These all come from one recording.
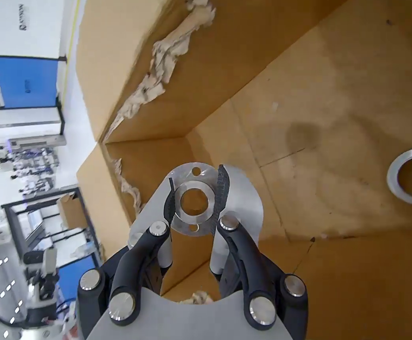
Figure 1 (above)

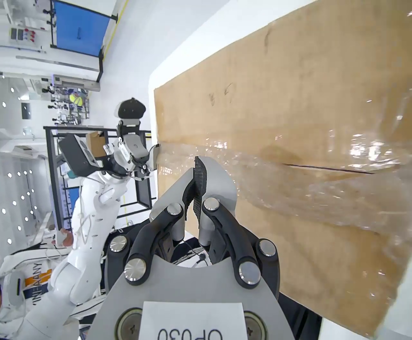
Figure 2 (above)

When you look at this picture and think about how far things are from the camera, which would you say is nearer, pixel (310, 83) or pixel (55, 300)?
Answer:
pixel (310, 83)
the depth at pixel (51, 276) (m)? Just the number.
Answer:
0.381
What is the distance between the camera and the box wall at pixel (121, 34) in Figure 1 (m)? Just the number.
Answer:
0.161
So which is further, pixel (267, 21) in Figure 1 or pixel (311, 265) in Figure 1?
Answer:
pixel (311, 265) in Figure 1
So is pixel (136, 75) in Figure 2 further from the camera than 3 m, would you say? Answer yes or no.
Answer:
No.
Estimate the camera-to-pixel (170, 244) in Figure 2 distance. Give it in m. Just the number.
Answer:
0.077
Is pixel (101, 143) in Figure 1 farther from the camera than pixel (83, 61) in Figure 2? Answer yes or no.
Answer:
No.
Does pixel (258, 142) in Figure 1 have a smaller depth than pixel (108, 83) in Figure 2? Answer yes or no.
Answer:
Yes.
